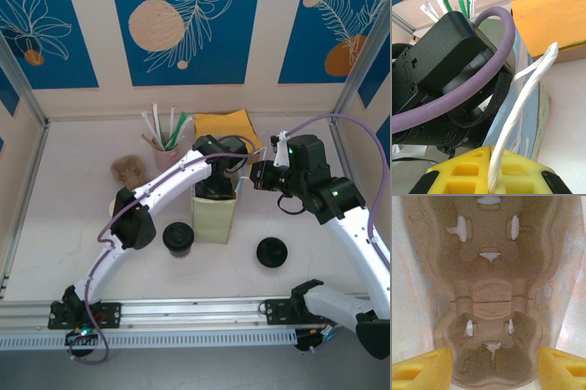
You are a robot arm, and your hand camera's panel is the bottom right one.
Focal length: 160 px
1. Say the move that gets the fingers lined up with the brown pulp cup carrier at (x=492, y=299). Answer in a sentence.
The end effector points straight at the brown pulp cup carrier at (x=492, y=299) after shifting 0.002 metres left and 0.011 metres up.
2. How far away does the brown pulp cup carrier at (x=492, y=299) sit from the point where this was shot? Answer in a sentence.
Looking through the camera, the brown pulp cup carrier at (x=492, y=299) is about 0.132 metres away.
